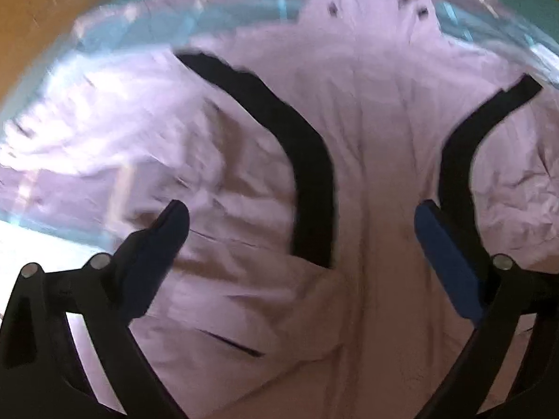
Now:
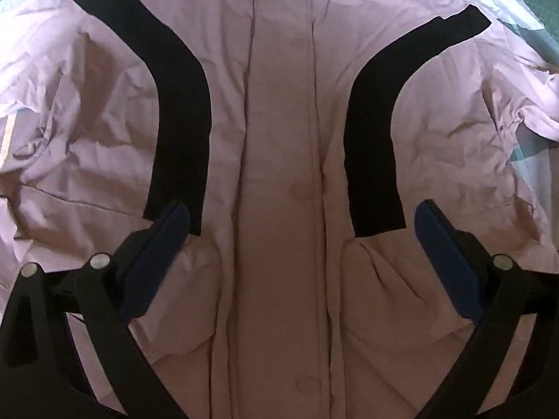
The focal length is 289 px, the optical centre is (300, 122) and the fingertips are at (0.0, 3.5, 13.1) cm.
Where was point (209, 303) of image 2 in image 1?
[340, 319]
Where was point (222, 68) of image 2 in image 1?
[339, 140]
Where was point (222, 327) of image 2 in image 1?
[349, 337]
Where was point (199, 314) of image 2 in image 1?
[331, 327]
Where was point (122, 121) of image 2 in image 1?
[261, 179]
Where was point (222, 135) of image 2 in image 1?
[346, 193]
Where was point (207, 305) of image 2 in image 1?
[339, 321]
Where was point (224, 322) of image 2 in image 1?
[351, 333]
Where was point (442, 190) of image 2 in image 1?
[511, 228]
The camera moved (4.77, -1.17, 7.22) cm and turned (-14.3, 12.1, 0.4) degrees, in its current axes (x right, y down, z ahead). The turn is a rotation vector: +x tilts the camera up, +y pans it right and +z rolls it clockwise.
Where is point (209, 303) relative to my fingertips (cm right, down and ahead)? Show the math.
Same point in image 1: (340, 319)
Lens distortion: large, but it has little effect on this depth
With the camera's turn undone = (340, 319) rotated by (14.3, -12.1, -0.4) degrees = (278, 226)
Parallax in y = 226 - 303 = -77 px
Pixels from centre = 226 - 122 = 104 px
Depth = (focal length · move down - pixels from centre · move ahead) / parallax = (289 · (-1.17) - 104 · 7.22) / (-77) = (-338.13 - 750.88) / (-77) = -1089.01 / (-77) = 14.1 cm
Right of the camera ≈ -5.5 cm
Down from the camera ≈ 10.8 cm
From the fingertips = (right, down, depth) - fingertips = (-5.5, 10.8, 14.1) - (0.0, 3.5, 13.1) = (-5.5, 7.3, 1.0) cm
Is that point where the fingertips would close? no
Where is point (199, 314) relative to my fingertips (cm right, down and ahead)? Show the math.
Same point in image 1: (331, 327)
Lens distortion: large, but it has little effect on this depth
With the camera's turn undone = (331, 327) rotated by (14.3, -12.1, -0.4) degrees = (270, 233)
Parallax in y = 233 - 314 = -81 px
Pixels from centre = 233 - 122 = 111 px
Depth = (focal length · move down - pixels from centre · move ahead) / parallax = (289 · (-1.17) - 111 · 7.22) / (-81) = (-338.13 - 801.42) / (-81) = -1139.55 / (-81) = 14.1 cm
Right of the camera ≈ -6.3 cm
Down from the camera ≈ 11.8 cm
From the fingertips = (right, down, depth) - fingertips = (-6.3, 11.8, 14.1) - (0.0, 3.5, 13.1) = (-6.3, 8.3, 1.0) cm
Is that point where the fingertips would close? no
